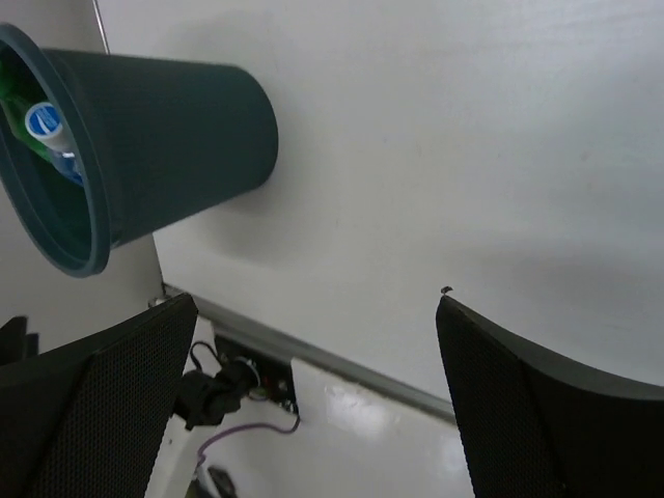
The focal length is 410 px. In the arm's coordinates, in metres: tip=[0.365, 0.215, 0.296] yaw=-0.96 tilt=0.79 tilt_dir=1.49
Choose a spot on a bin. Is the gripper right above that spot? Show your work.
Bin: pixel (175, 135)
Spot straight below the gripper: (522, 173)
Error right in the image ≈ -0.273 m
Error up in the image ≈ 0.024 m
Image right, in the arm's axes = (cos(yaw), sin(yaw)) = (cos(-0.96), sin(-0.96)) = (0.574, -0.819)
Image up, in the arm's axes = (-sin(yaw), cos(yaw)) = (0.819, 0.574)
Move = error right · image right + error up · image up = -0.273 · (0.574, -0.819) + 0.024 · (0.819, 0.574) = (-0.137, 0.237) m
New position = tip + move = (0.365, 0.215) + (-0.137, 0.237) = (0.228, 0.452) m
Length of the move = √((-0.137)² + 0.237²) = 0.274 m
Lined up (within 0.02 m)? 0.274 ≥ 0.02, so no
